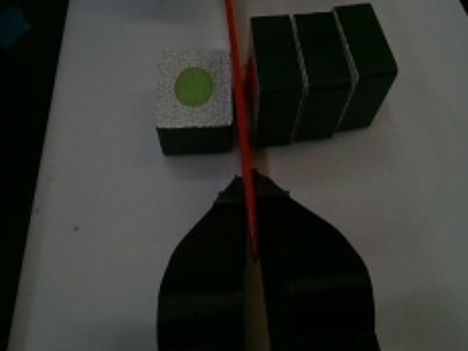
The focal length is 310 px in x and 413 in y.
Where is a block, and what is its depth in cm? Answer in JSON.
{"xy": [195, 110], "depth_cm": 14.4}
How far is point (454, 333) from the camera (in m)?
0.13
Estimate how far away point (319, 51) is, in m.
0.14
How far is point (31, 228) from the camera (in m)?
0.14
